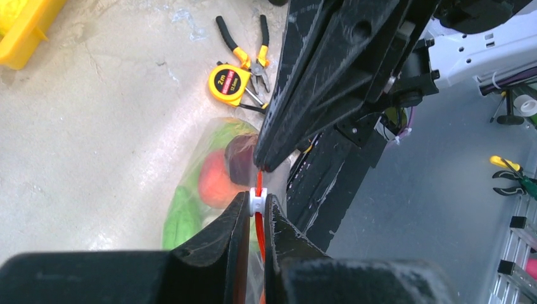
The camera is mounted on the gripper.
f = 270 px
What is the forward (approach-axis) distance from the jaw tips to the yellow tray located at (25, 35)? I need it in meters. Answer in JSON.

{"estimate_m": 0.216}

